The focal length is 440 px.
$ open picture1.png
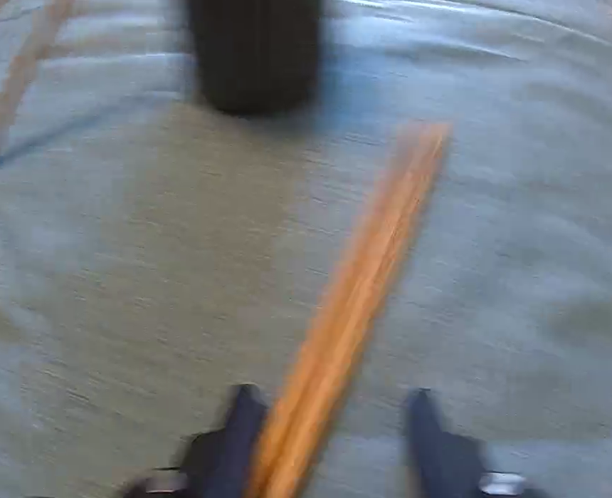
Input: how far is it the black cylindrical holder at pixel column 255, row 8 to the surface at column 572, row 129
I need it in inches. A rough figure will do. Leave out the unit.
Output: 6
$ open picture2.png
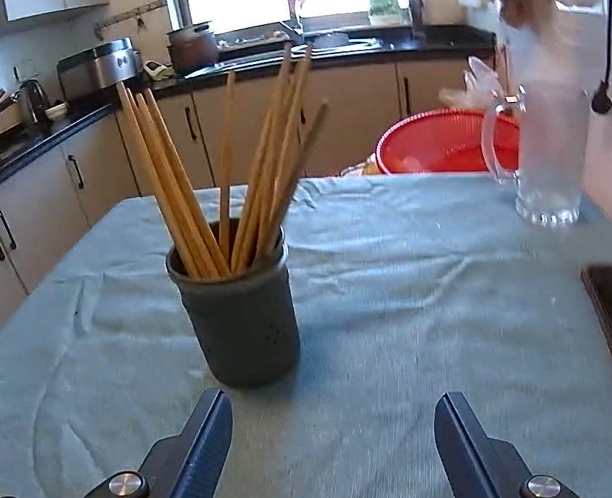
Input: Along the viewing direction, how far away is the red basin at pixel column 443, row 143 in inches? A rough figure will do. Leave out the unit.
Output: 37
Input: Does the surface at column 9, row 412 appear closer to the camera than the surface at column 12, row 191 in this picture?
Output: yes
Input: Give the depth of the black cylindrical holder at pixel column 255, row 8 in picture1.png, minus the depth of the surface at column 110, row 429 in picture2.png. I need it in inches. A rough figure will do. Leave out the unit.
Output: -6
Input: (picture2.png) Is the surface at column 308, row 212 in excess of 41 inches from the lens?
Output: no
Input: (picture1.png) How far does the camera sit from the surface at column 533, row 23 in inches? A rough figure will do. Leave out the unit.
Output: 10
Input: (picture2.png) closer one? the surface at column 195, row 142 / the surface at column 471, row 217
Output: surface at column 471, row 217
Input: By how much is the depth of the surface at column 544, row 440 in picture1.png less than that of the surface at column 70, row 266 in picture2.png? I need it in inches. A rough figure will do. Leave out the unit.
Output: 16
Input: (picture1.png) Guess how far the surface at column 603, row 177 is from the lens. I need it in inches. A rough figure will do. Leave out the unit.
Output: 7
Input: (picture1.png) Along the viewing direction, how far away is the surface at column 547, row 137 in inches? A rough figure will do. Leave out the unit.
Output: 7
